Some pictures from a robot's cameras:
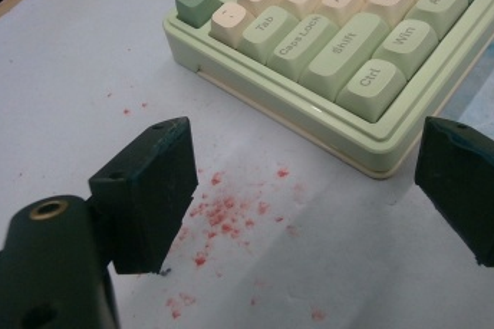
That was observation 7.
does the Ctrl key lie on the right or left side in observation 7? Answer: right
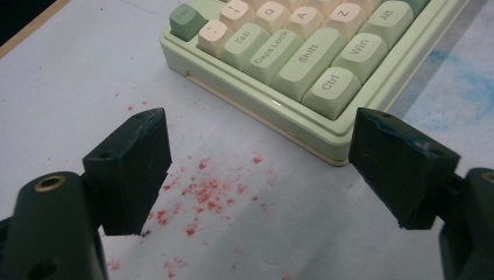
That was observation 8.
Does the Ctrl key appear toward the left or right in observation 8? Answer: right
